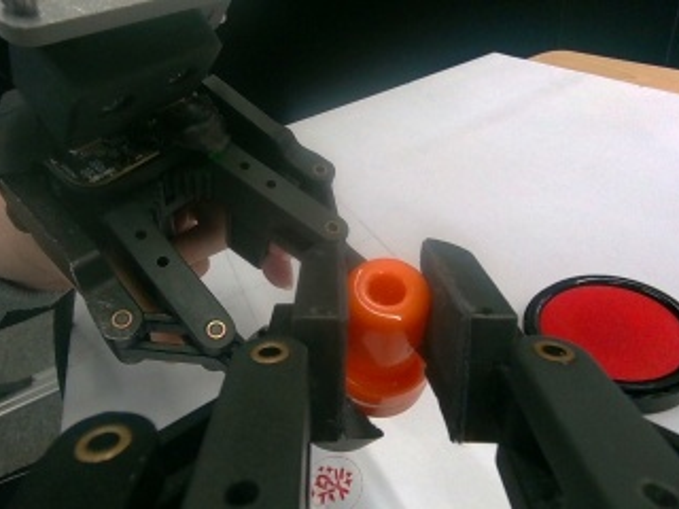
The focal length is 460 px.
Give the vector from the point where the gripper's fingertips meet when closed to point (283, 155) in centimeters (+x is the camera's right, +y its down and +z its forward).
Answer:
(-3.0, -4.3, 5.8)

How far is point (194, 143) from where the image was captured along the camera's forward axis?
149 mm

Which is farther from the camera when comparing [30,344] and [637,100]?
[30,344]

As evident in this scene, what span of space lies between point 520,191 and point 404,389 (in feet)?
0.83

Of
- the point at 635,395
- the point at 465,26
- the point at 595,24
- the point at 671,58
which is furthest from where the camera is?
the point at 671,58

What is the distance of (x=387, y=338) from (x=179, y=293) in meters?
0.06

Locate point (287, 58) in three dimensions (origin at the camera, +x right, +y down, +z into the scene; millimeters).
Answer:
(-61, -232, 544)

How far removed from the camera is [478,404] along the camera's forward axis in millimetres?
78

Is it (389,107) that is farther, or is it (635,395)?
(389,107)

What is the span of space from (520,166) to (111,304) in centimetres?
30.3

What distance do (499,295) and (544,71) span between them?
48.0 centimetres

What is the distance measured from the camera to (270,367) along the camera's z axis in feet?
0.22

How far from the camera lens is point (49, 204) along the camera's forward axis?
12.8 cm

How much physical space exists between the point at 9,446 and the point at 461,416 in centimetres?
133.9

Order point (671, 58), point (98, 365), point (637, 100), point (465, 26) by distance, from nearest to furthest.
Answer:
point (98, 365) → point (637, 100) → point (465, 26) → point (671, 58)

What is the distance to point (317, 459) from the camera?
189mm

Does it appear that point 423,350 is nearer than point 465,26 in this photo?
Yes

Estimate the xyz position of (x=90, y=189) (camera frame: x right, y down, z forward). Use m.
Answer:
(-0.070, -0.018, 0.130)

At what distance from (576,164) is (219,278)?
26.1 centimetres

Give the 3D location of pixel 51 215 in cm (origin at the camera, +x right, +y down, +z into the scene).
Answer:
(-7.8, -1.1, 12.6)

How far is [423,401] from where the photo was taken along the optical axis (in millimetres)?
201

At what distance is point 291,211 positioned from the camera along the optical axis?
151 millimetres

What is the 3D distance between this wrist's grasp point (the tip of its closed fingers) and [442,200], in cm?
22.7

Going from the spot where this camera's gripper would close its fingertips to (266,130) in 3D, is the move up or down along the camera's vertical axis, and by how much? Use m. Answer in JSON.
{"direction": "up", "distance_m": 0.052}

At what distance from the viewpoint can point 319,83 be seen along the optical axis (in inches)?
22.58

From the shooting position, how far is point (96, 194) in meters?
0.13

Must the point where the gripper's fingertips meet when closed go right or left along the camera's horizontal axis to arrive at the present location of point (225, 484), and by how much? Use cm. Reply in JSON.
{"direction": "left", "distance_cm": 2.2}
